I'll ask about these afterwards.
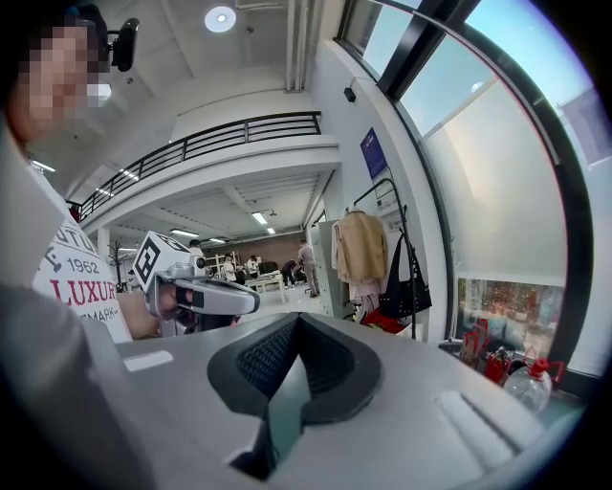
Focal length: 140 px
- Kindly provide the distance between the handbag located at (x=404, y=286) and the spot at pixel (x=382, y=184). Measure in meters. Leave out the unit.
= 0.95
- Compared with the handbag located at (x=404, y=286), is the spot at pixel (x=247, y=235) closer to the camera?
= No
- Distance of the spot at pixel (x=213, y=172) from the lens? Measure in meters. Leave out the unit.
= 1.96
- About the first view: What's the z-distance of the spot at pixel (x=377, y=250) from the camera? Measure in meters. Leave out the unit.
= 1.42
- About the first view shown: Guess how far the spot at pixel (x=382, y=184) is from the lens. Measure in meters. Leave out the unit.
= 1.24
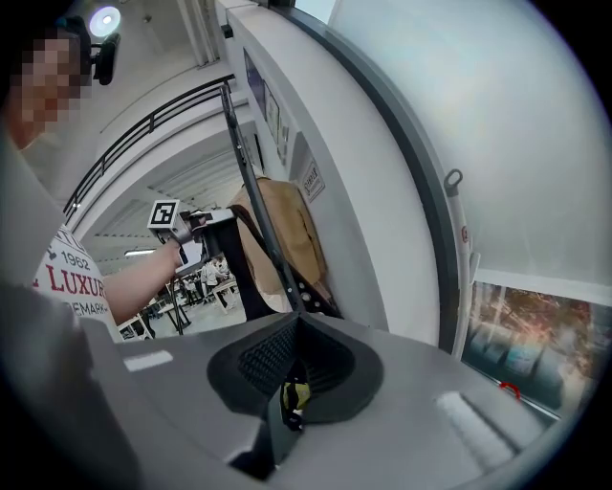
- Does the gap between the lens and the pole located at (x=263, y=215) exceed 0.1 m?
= Yes
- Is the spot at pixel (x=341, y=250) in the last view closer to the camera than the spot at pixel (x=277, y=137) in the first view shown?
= Yes
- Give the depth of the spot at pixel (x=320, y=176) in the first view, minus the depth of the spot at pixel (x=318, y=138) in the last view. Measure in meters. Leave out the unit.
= 2.63
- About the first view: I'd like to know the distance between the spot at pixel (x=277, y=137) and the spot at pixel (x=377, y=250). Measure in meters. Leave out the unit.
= 2.55
